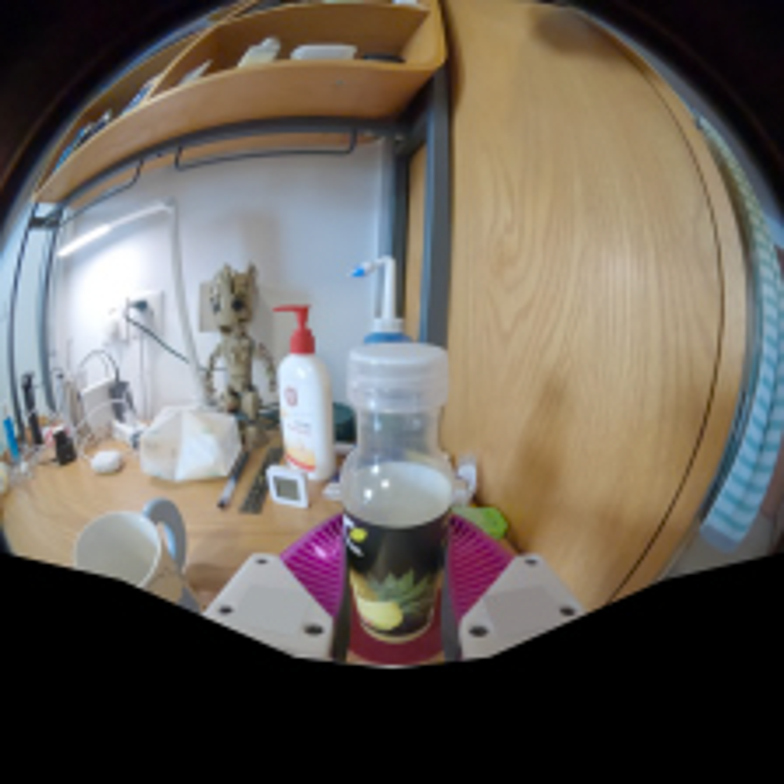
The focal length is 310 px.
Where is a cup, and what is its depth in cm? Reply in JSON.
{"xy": [159, 533], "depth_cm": 13.0}
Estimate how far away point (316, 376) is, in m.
0.306
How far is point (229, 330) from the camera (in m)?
0.353
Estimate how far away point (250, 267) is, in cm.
34.6
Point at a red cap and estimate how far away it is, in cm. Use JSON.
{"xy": [302, 341], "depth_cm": 30.7}
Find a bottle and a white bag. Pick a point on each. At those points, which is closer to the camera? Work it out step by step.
Bottle: at (397, 484), depth: about 9.9 cm
White bag: at (183, 442), depth: about 30.6 cm
Compare the depths: 9.9 < 30.6
Closer to the camera: bottle
